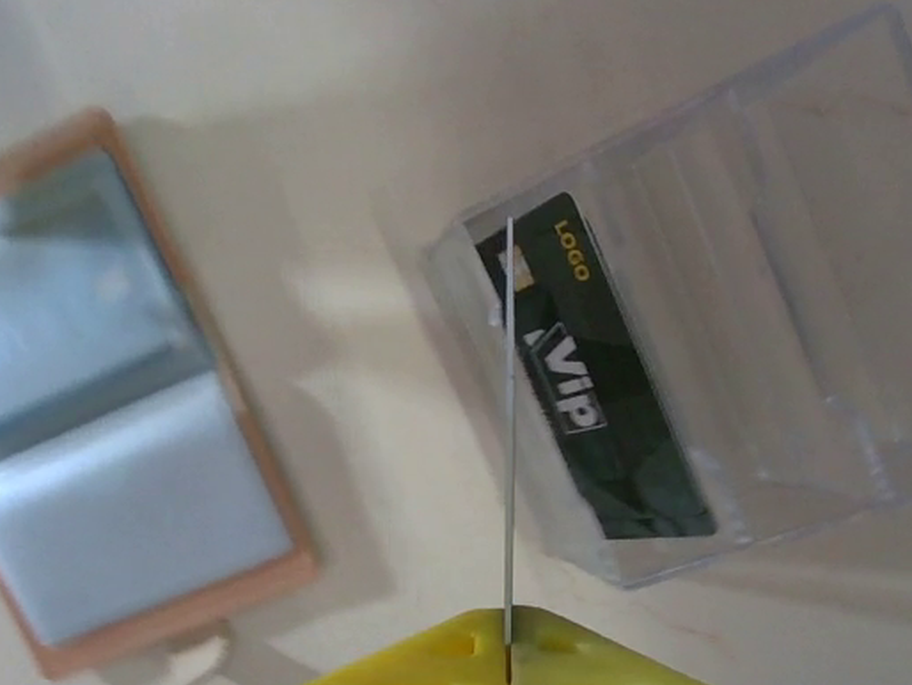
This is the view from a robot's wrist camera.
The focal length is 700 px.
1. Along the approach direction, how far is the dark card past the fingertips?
8.8 cm.
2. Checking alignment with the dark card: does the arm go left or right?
Right.
